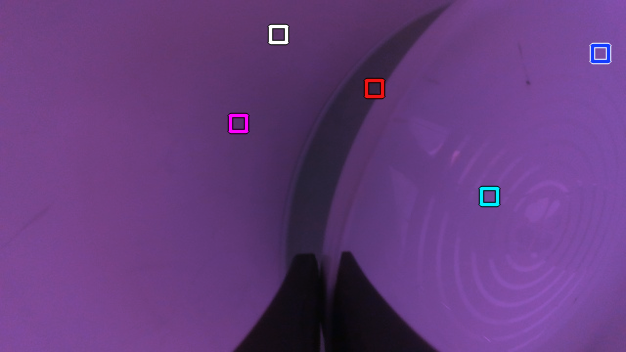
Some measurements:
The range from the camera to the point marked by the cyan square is 165mm.
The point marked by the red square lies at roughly 166mm from the camera.
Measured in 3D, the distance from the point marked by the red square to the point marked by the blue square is 86mm.
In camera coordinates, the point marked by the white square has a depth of 163mm.
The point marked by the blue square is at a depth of 167mm.
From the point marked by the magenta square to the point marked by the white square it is 36mm.
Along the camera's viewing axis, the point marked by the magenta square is 160mm out.
